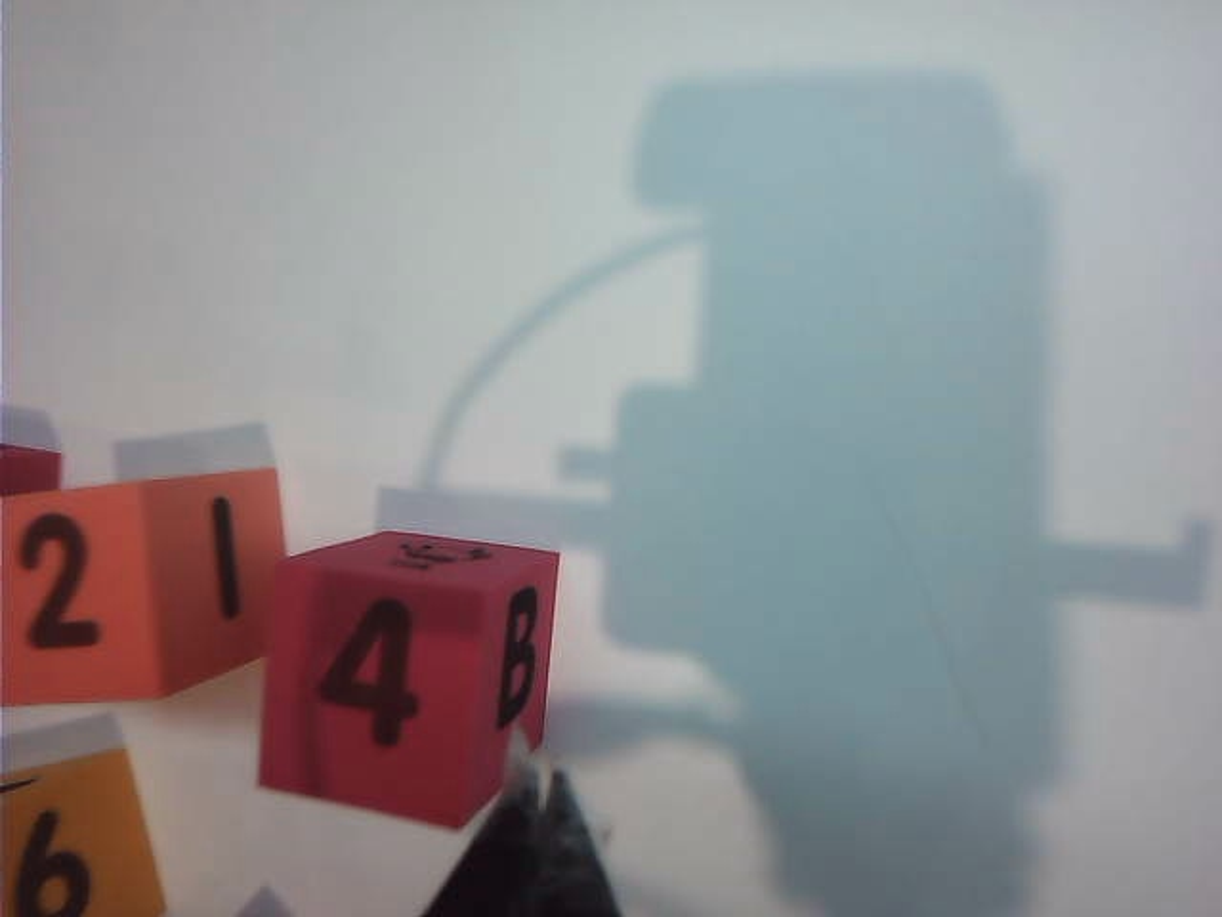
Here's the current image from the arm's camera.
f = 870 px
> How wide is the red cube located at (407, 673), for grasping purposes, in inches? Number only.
2.7
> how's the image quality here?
Soft and slightly hazy, with a big shadow
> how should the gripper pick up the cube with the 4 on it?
Open the jaws, line them up with two opposite side faces, and close gently so it doesn't tip or slide.
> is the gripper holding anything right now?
No, nothing is clearly held; the tips are right by the red 4/B cube
